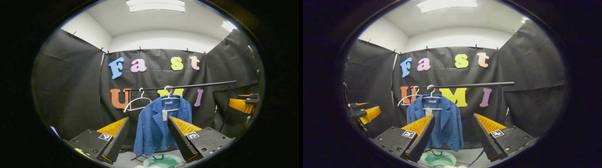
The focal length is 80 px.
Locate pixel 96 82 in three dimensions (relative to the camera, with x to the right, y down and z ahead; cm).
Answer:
(-66.0, -2.1, 77.7)

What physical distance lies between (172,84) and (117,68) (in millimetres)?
736

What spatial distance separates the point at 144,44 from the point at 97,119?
1735 mm

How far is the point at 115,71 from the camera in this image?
907mm

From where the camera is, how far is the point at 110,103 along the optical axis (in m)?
0.821

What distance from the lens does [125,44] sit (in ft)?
4.801

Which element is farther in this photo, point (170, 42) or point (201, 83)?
point (170, 42)

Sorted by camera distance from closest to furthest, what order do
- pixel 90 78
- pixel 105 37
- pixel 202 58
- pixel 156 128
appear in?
1. pixel 156 128
2. pixel 90 78
3. pixel 202 58
4. pixel 105 37

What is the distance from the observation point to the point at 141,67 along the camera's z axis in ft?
3.050

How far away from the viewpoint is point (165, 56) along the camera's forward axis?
963 millimetres

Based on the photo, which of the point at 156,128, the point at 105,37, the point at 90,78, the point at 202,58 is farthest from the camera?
the point at 105,37

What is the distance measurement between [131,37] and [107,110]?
1826 millimetres

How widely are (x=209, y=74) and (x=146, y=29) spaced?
1879 mm

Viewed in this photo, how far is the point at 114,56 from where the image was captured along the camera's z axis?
0.959m

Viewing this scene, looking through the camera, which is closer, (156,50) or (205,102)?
(205,102)

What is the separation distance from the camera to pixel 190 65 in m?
0.907

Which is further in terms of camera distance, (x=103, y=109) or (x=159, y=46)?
(x=159, y=46)

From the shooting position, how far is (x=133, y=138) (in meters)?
0.744

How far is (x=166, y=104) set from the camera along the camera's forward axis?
461 mm

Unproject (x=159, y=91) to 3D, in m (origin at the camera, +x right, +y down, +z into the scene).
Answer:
(0.112, 0.102, 0.844)

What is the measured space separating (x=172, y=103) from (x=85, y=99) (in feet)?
2.750

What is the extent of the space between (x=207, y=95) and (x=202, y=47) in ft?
4.247

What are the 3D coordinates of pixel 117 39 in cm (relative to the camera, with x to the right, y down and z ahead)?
(-83.7, -132.9, 152.2)
